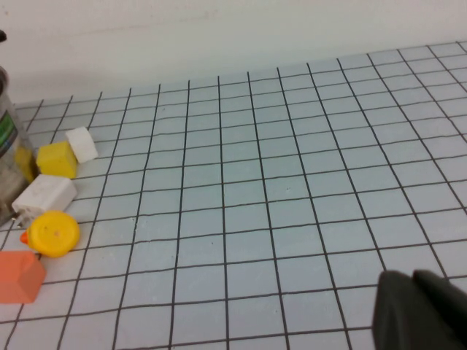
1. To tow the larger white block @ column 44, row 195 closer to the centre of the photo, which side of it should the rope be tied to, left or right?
right
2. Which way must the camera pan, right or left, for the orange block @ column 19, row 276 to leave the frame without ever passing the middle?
right
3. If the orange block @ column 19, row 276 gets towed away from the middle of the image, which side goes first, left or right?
left
